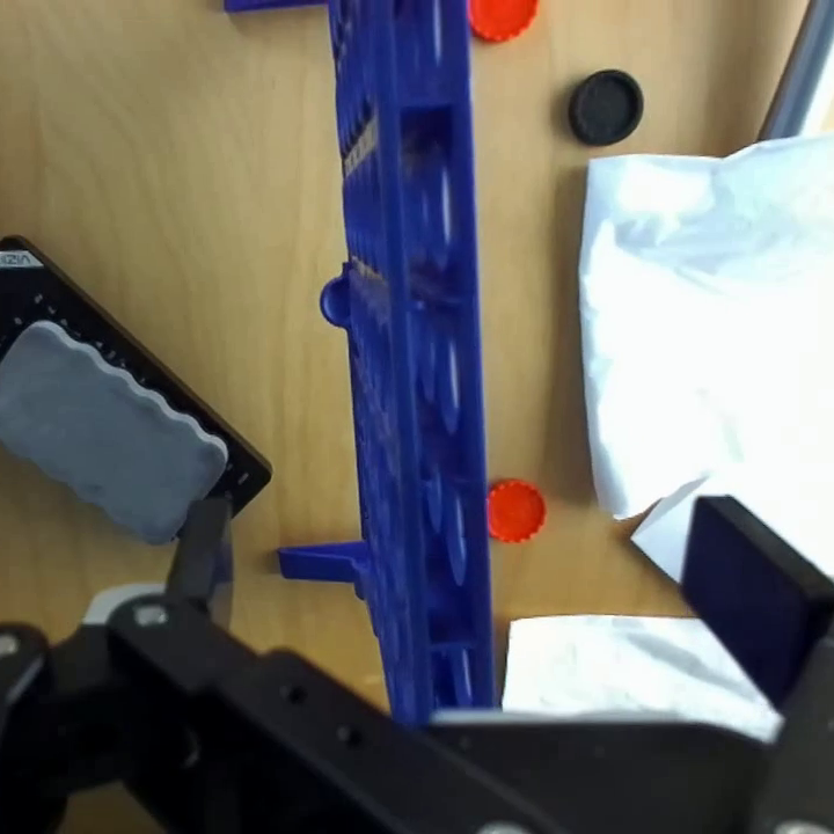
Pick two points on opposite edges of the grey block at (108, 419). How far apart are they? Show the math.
Real span ≈ 5.5 cm
Endpoints: (66, 483), (135, 381)
Span in the image = √((135 - 66)² + (483 - 381)²) = 123 px
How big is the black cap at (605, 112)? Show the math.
Real span ≈ 3.0 cm
Endpoints: (605, 70), (605, 145)
Span in the image = 145 - 70 = 75 px
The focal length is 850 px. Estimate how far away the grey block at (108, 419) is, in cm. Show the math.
Depth = focal length × real span / span in the image = 850 × 5.5 / 123 = 38.0 cm
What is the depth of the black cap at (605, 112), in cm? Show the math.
Depth = focal length × real span / span in the image = 850 × 3.0 / 75 = 34.0 cm
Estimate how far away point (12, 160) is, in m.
0.380
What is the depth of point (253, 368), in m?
0.406
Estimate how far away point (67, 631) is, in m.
0.441
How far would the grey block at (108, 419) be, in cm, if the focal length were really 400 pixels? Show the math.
Depth = focal length × real span / span in the image = 400 × 5.5 / 123 = 17.9 cm
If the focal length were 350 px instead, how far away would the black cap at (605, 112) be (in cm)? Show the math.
Depth = focal length × real span / span in the image = 350 × 3.0 / 75 = 14.0 cm
